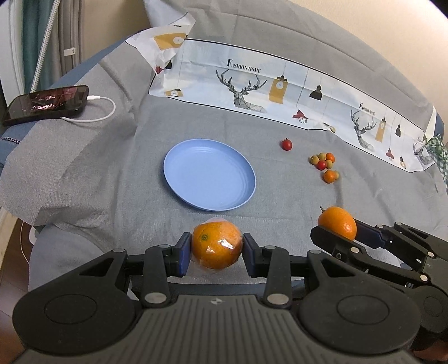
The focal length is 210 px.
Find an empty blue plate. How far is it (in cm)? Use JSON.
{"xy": [179, 156], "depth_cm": 44.2}
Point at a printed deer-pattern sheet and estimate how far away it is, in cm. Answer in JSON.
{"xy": [280, 84], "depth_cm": 70.0}
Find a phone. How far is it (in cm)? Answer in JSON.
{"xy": [48, 103], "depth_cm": 22.4}
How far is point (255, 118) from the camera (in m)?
0.644
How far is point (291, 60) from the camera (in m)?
0.636
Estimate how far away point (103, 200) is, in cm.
28.1
